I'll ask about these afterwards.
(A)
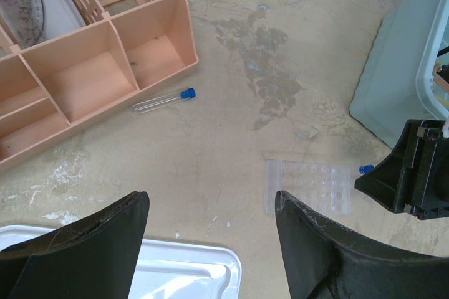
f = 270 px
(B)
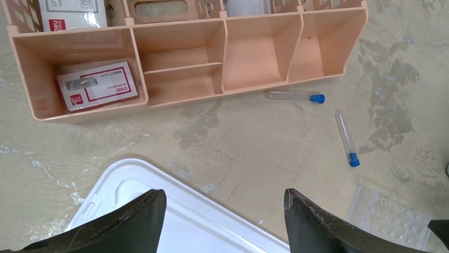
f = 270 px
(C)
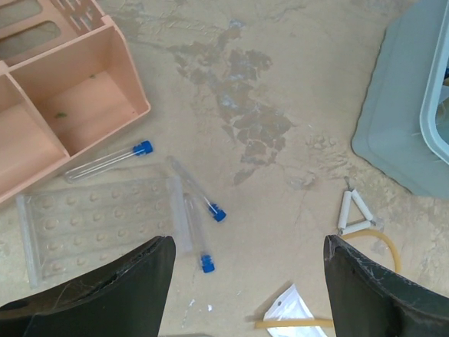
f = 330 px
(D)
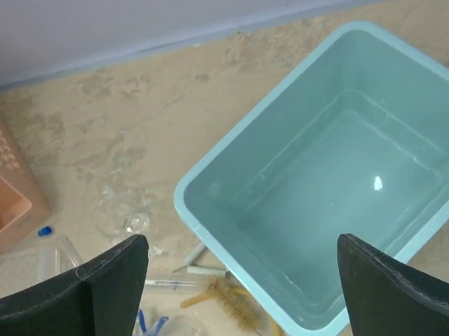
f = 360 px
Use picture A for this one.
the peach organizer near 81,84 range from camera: 286 mm
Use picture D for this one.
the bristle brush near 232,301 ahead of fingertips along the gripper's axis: 113 mm
